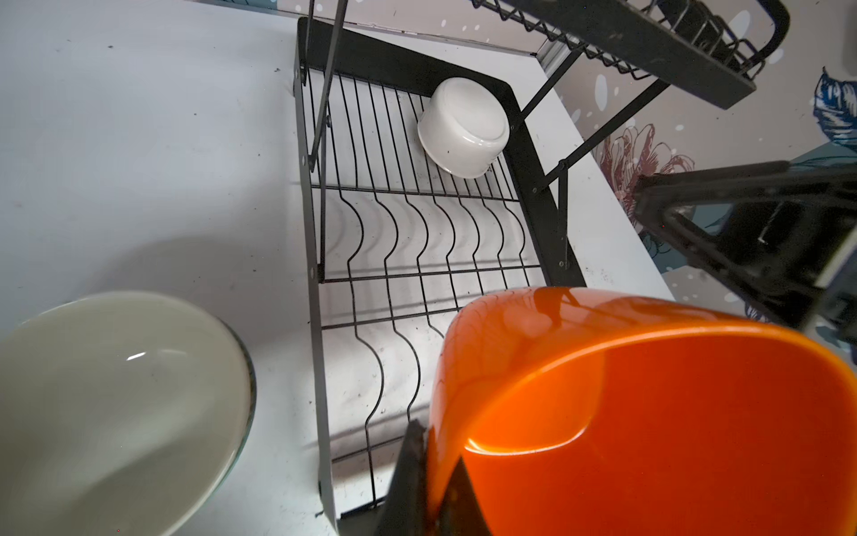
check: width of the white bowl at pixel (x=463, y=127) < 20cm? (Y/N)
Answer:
Y.
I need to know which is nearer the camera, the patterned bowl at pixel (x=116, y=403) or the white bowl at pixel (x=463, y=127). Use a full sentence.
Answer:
In the comparison between the patterned bowl at pixel (x=116, y=403) and the white bowl at pixel (x=463, y=127), the closer to the camera is the patterned bowl.
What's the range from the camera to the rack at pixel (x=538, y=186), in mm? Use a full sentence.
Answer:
The rack at pixel (x=538, y=186) is at a depth of 376mm.
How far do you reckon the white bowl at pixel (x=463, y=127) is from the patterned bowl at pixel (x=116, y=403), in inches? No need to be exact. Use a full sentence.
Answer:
The vector from the white bowl at pixel (x=463, y=127) to the patterned bowl at pixel (x=116, y=403) has a length of 14in.
